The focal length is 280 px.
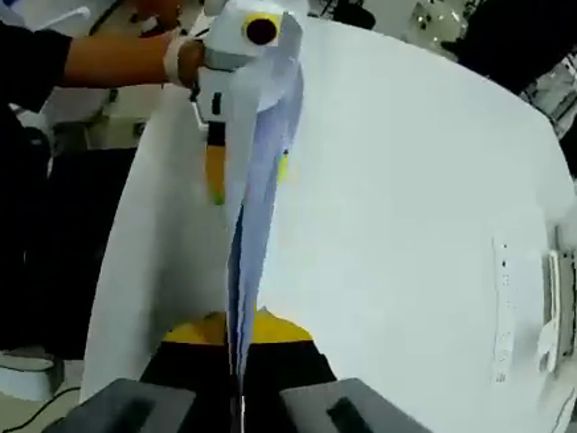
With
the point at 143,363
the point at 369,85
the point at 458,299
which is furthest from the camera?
the point at 369,85

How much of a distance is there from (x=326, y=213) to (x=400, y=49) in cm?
45.9

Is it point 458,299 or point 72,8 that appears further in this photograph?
point 72,8

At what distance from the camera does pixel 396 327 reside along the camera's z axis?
0.304 meters

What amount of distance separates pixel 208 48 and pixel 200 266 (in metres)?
0.216

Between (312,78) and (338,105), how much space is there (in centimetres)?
6.5

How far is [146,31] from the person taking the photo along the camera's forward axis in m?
1.372

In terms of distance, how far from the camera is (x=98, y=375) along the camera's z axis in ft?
0.710

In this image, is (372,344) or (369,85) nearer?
(372,344)

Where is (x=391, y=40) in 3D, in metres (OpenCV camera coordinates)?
(0.258, -0.389, 0.521)

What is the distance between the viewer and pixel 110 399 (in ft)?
0.157

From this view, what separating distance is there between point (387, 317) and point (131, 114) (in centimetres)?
140.3

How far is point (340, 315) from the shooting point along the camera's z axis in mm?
297

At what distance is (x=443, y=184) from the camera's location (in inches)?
15.49

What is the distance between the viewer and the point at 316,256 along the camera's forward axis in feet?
1.037

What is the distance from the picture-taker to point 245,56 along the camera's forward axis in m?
0.187

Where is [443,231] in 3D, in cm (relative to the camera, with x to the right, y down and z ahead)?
(23.0, 2.6, 36.4)

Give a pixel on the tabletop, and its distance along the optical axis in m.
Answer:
(395, 211), 0.358 m
